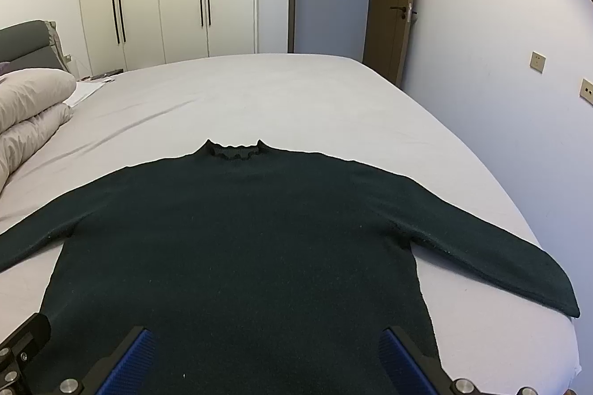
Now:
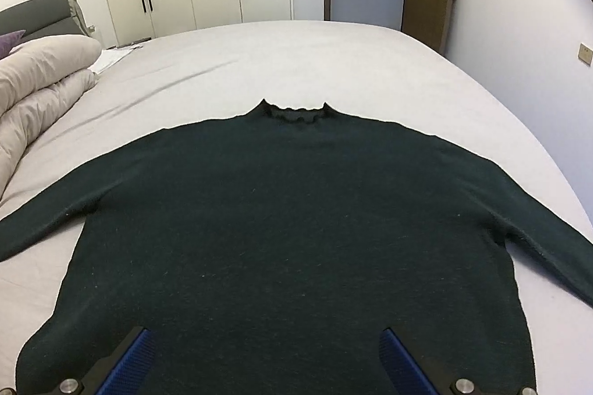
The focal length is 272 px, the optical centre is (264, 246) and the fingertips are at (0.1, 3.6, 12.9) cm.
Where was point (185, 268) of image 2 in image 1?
[138, 277]
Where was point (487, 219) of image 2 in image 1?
[389, 228]
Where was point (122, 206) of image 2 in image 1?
[93, 231]
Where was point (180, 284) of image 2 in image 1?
[134, 290]
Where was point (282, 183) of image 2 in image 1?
[213, 210]
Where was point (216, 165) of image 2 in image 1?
[165, 197]
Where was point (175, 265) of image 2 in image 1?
[131, 276]
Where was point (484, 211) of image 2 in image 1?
[387, 221]
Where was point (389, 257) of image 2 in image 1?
[292, 264]
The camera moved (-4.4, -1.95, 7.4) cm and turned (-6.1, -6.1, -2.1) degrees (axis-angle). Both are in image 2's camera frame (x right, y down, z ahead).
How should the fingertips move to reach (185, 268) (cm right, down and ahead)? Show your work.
Same point in image 1: (138, 277)
Lens distortion: too large to triangulate
Estimated depth ~ 21.0 cm
Right of the camera ~ -6.3 cm
Down from the camera ~ 1.7 cm
From the fingertips = (right, down, depth) - fingertips = (-6.3, 1.7, 21.0) - (0.1, 3.6, 12.9) = (-6.4, -1.9, 8.1) cm
Between the fingers? no
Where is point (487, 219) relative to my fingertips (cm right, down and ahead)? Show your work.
Same point in image 1: (389, 228)
Lens distortion: too large to triangulate
Estimated depth ~ 21.5 cm
Right of the camera ~ 23.7 cm
Down from the camera ~ -2.9 cm
From the fingertips = (right, down, depth) - fingertips = (23.7, -2.9, 21.5) - (0.1, 3.6, 12.9) = (23.6, -6.5, 8.6) cm
Between the fingers? no
